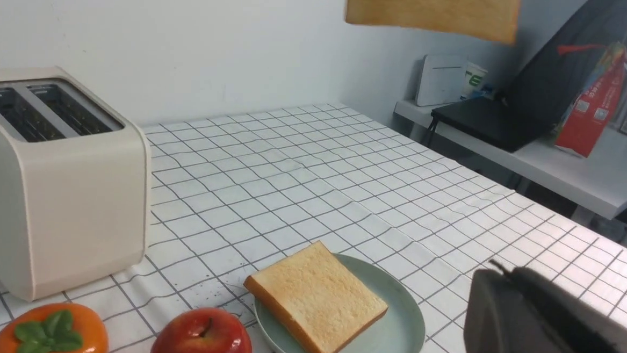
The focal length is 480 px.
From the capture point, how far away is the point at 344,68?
1130mm

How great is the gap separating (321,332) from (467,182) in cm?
55.6

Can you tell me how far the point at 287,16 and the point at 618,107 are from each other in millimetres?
856

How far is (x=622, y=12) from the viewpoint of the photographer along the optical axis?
1.346 m

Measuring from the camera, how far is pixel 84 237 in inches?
17.36

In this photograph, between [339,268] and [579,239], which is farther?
[579,239]

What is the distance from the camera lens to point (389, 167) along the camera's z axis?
2.974 ft

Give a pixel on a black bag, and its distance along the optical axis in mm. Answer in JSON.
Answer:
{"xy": [548, 87], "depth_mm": 1430}

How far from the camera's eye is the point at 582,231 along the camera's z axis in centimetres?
84.4

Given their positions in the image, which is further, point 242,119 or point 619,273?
point 242,119

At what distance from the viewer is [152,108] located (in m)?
0.847

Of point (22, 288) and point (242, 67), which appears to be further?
point (242, 67)

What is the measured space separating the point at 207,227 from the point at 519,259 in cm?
45.0

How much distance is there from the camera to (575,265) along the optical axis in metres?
0.730

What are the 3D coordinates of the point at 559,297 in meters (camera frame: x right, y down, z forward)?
(0.048, 0.024, 0.095)

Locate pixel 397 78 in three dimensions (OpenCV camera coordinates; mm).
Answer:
(224, -262, 1294)

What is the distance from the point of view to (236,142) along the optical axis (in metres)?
0.861

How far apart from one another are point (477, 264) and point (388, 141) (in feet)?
1.358
